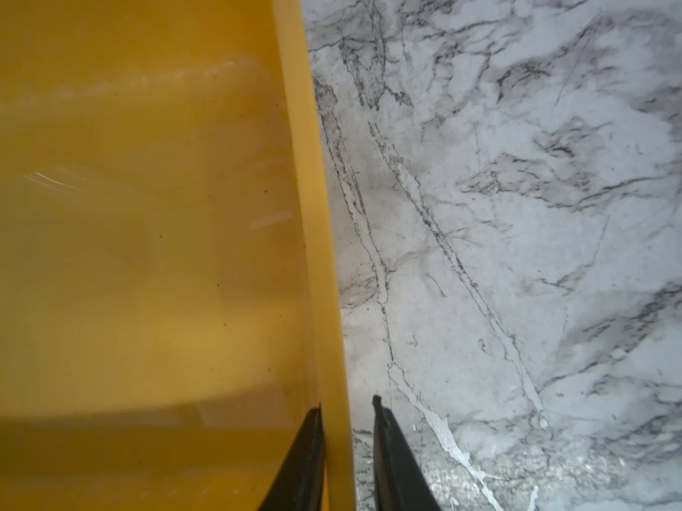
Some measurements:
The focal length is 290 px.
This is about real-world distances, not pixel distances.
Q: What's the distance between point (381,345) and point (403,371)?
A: 1.7 centimetres
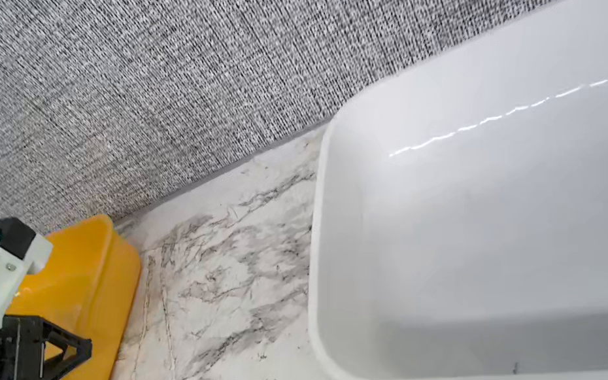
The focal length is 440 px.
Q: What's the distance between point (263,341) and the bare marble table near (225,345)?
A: 4.7 centimetres
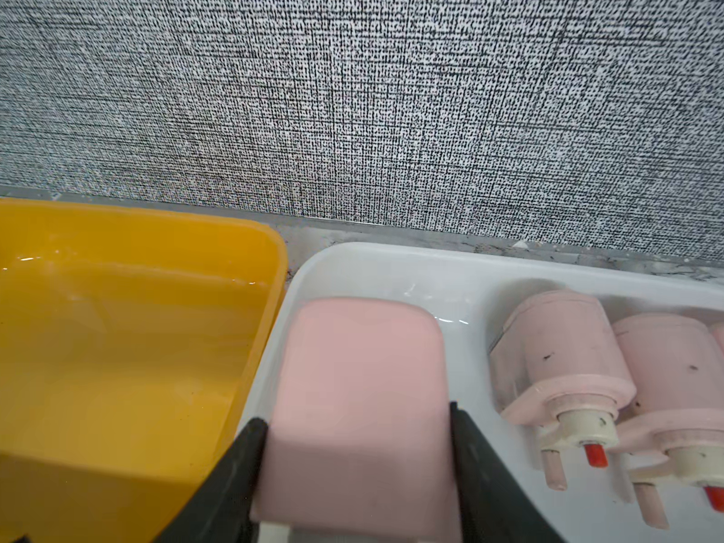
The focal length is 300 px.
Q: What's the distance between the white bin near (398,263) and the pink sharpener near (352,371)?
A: 16.9 centimetres
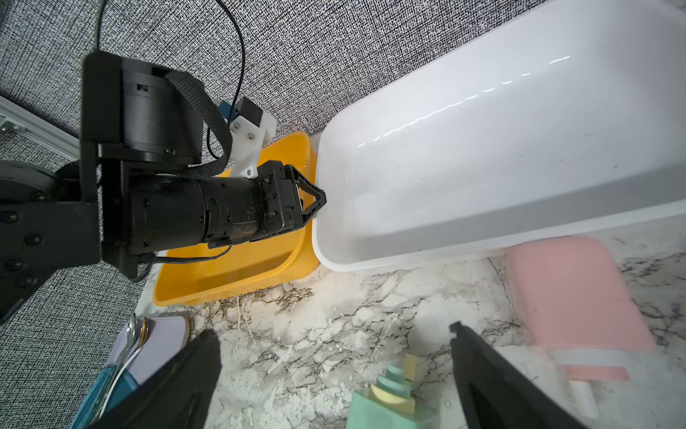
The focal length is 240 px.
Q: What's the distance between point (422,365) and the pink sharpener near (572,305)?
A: 14.3 centimetres
